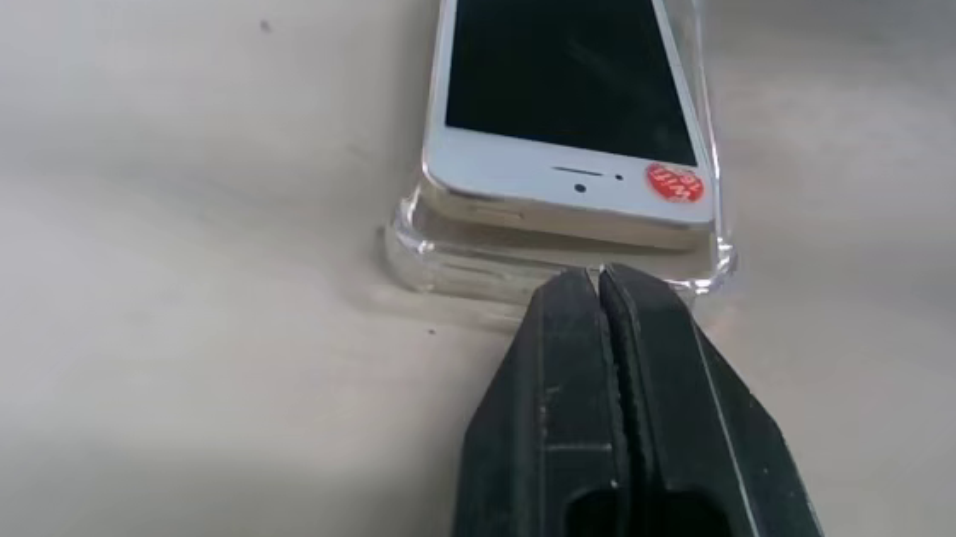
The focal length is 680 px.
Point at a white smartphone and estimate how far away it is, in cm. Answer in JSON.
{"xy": [563, 130], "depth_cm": 12.3}
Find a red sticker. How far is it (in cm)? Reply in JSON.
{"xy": [677, 184], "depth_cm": 11.7}
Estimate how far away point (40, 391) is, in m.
0.087
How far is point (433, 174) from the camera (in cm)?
10.7
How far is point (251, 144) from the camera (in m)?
0.123
